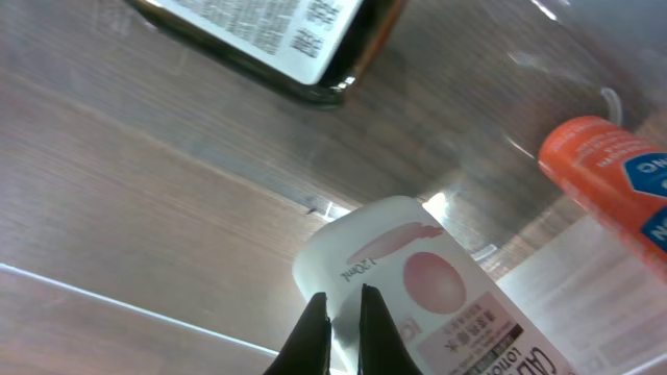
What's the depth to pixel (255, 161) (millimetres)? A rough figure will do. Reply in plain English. Pixel (255, 161) has a depth from the camera of 143mm.
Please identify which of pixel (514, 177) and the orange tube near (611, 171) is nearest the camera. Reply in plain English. Out of pixel (514, 177) and the orange tube near (611, 171), closest to the camera is the orange tube near (611, 171).
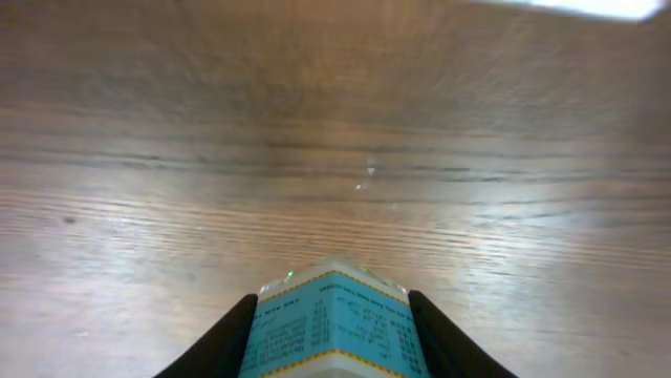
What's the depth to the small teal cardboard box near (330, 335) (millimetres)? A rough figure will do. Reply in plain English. The small teal cardboard box near (330, 335) has a depth from the camera of 64mm.
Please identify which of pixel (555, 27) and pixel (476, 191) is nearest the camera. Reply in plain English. Out of pixel (555, 27) and pixel (476, 191), closest to the camera is pixel (555, 27).
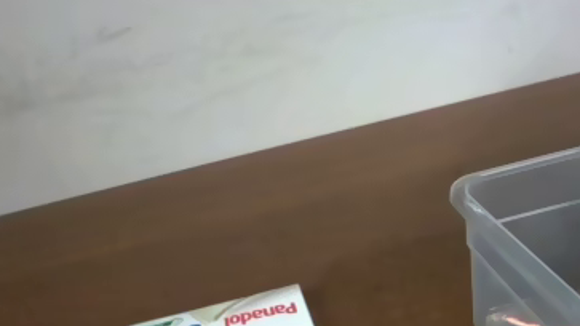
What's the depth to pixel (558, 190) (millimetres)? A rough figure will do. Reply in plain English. Pixel (558, 190) has a depth from the camera of 312mm.
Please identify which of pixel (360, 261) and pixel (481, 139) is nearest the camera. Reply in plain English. Out of pixel (360, 261) and pixel (481, 139), closest to the camera is pixel (360, 261).
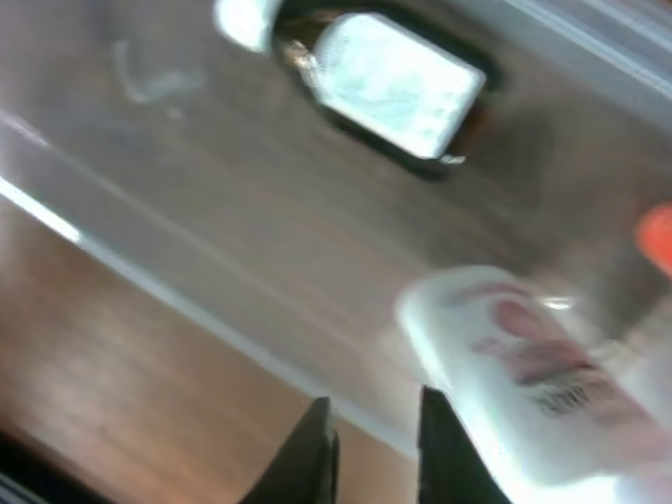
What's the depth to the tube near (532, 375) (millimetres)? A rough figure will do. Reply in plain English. The tube near (532, 375) has a depth from the camera of 149mm.
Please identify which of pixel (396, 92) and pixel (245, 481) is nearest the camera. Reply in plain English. Out of pixel (396, 92) and pixel (245, 481), closest to the camera is pixel (396, 92).
